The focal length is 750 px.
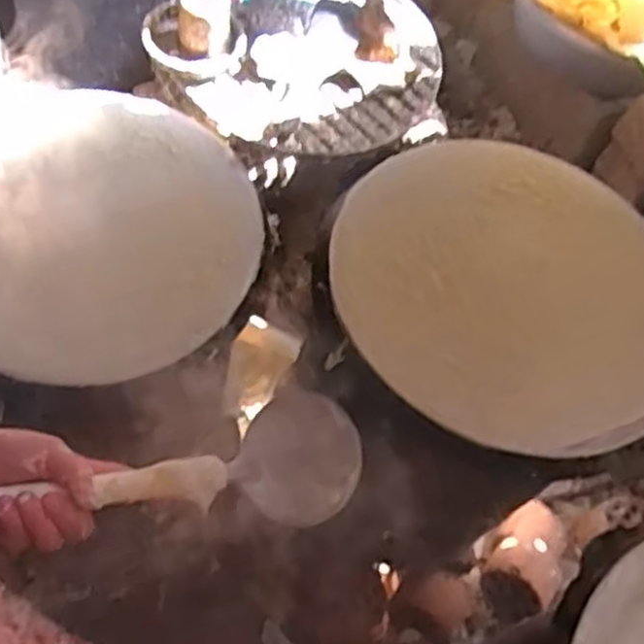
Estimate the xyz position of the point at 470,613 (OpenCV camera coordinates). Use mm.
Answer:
(220, 437, 1185)

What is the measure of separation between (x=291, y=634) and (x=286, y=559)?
125 millimetres

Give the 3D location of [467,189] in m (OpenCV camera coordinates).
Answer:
(0.161, -0.149, 0.852)

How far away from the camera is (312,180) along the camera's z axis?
3.601ft

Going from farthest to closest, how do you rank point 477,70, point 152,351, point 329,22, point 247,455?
1. point 477,70
2. point 329,22
3. point 152,351
4. point 247,455

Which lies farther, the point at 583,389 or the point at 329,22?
the point at 329,22

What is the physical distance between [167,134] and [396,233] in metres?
0.290

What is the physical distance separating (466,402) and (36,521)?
0.420 m

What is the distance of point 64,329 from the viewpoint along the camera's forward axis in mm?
704

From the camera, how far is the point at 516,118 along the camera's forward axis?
1.408 meters

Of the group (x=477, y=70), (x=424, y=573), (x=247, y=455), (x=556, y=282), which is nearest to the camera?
(x=247, y=455)

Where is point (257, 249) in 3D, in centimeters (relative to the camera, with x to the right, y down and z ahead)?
(-7.0, -7.9, 80.1)

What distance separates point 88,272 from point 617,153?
864mm

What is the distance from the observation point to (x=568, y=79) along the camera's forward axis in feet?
4.126

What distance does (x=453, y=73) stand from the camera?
1473 mm

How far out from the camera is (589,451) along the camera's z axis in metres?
0.743

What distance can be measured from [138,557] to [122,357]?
0.793 m

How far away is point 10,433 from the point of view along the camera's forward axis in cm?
50.7

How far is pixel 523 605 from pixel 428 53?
812 mm

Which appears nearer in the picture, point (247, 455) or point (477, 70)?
point (247, 455)

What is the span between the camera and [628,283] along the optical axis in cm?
84.0

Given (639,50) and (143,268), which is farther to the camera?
(639,50)

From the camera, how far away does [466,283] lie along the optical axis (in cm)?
79.6
